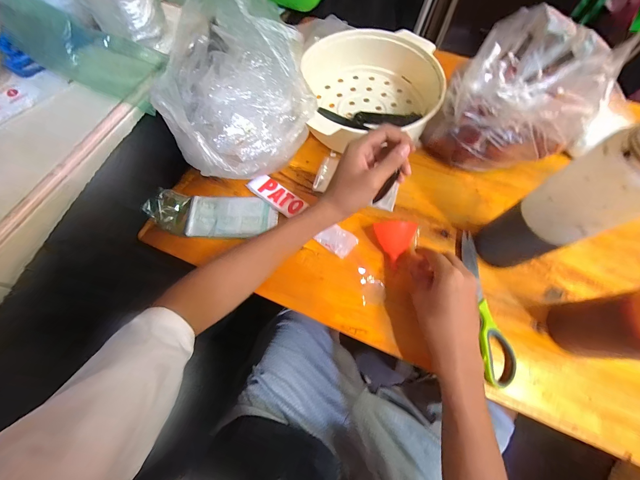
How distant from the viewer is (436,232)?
0.411 m

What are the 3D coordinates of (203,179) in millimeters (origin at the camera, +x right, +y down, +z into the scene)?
(-194, -100, 449)

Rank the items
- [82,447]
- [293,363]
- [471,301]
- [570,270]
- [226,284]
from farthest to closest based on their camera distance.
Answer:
[293,363]
[570,270]
[226,284]
[471,301]
[82,447]

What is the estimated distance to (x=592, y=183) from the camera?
0.234m

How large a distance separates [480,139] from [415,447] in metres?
0.496

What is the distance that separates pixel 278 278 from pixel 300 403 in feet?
0.824

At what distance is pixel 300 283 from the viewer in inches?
15.11

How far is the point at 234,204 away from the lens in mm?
425

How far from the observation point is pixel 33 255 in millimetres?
279

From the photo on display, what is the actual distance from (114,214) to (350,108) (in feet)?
1.364

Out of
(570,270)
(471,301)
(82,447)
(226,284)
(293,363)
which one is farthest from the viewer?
(293,363)

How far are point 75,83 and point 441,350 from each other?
1.739 feet

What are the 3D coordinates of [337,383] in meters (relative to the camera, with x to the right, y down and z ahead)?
(0.033, 0.267, 0.505)

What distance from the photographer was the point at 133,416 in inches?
9.36

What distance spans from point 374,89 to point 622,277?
49.5 cm

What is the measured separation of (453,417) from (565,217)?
0.754ft

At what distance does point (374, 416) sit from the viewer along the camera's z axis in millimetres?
484

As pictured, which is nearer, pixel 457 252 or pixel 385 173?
pixel 385 173

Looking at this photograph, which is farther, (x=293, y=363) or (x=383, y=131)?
(x=293, y=363)

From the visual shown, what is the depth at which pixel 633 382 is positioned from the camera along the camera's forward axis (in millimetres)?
335

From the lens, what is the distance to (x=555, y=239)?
0.953 feet

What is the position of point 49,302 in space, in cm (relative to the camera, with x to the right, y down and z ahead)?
(-31.2, 7.2, 31.3)
